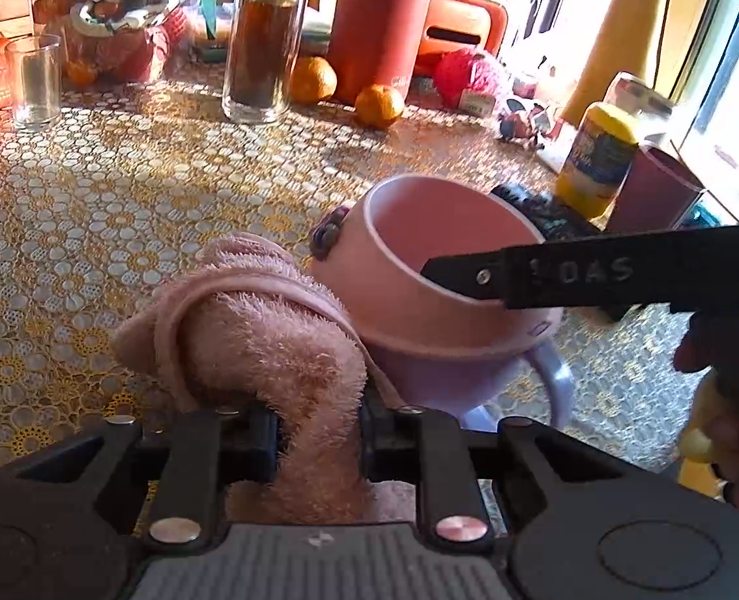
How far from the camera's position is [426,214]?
0.215m

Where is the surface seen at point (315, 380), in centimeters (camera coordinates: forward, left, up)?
(11.4, 1.2, -1.9)

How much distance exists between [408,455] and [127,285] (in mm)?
217

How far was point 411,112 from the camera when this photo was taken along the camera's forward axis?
0.535 metres

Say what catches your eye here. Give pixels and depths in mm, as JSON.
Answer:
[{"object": "pink towel", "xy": [259, 338], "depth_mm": 115}]

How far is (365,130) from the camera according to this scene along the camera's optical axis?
0.468 meters

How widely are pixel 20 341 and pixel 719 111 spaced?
2.650 m

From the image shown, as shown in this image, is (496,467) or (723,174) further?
(723,174)

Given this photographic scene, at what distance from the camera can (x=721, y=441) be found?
13.2 cm

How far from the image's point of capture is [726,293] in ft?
0.343

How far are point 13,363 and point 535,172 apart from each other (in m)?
0.505

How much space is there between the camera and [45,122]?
13.49 inches

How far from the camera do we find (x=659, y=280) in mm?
112

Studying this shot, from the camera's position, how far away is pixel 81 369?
0.678ft

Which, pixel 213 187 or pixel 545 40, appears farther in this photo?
pixel 545 40

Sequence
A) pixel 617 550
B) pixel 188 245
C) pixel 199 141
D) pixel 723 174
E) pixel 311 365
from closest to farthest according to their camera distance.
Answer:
pixel 617 550, pixel 311 365, pixel 188 245, pixel 199 141, pixel 723 174

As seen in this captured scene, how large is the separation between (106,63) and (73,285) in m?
0.306

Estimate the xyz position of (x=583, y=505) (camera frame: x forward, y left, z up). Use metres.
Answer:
(0.065, -0.033, -0.031)
